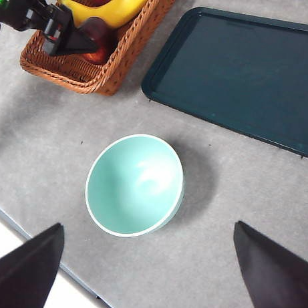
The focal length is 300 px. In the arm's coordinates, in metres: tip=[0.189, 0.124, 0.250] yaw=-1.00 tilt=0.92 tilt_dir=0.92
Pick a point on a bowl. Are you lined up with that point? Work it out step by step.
Bowl: at (134, 186)
Going straight down, the gripper lands at: (239, 282)
Offset right in the picture ≈ -0.116 m
Offset up in the picture ≈ 0.119 m
Picture right, in the arm's axes = (cos(yaw), sin(yaw)) = (cos(-1.00), sin(-1.00)) = (0.540, -0.841)
Picture up, in the arm's axes = (-sin(yaw), cos(yaw)) = (0.841, 0.540)
Move = offset right × picture right + offset up × picture up = -0.116 × (0.540, -0.841) + 0.119 × (0.841, 0.540) = (0.037, 0.162) m
New position = tip + move = (0.189, 0.124) + (0.037, 0.162) = (0.226, 0.286) m
Length of the move = √(0.037² + 0.162²) = 0.166 m
Lined up (within 0.02 m)? 0.166 ≥ 0.02, so no
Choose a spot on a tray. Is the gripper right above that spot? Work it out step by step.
Tray: at (256, 73)
Going straight down, the gripper lands at: (239, 282)
Offset right in the picture ≈ 0.056 m
Offset up in the picture ≈ 0.245 m
Picture right, in the arm's axes = (cos(yaw), sin(yaw)) = (cos(-1.00), sin(-1.00)) = (0.540, -0.841)
Picture up, in the arm's axes = (-sin(yaw), cos(yaw)) = (0.841, 0.540)
Move = offset right × picture right + offset up × picture up = 0.056 × (0.540, -0.841) + 0.245 × (0.841, 0.540) = (0.236, 0.085) m
New position = tip + move = (0.189, 0.124) + (0.236, 0.085) = (0.425, 0.209) m
Length of the move = √(0.236² + 0.085²) = 0.251 m
Lined up (within 0.02 m)? 0.251 ≥ 0.02, so no
